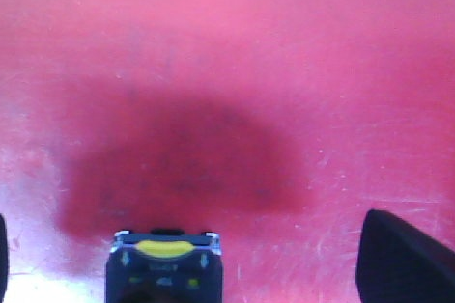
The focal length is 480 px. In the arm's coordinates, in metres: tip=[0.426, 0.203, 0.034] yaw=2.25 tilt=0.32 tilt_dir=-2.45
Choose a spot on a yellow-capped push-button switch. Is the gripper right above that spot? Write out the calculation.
Yellow-capped push-button switch: at (154, 249)
Where the gripper would land: (184, 237)
Offset right in the picture ~ -0.008 m
Offset up in the picture ~ -0.003 m
Picture right, in the arm's axes = (cos(yaw), sin(yaw)) = (cos(2.25), sin(2.25)) = (-0.628, 0.778)
Picture up, in the arm's axes = (-sin(yaw), cos(yaw)) = (-0.778, -0.628)
Move = offset right * picture right + offset up * picture up = -0.008 * (-0.628, 0.778) + (-0.003) * (-0.778, -0.628) = (0.007, -0.004) m
New position = tip + move = (0.426, 0.203) + (0.007, -0.004) = (0.433, 0.199) m
Distance to move = sqrt(0.007**2 + (-0.004)**2) = 0.008 m
Lined up (within 0.02 m)? 0.008 < 0.02, so yes
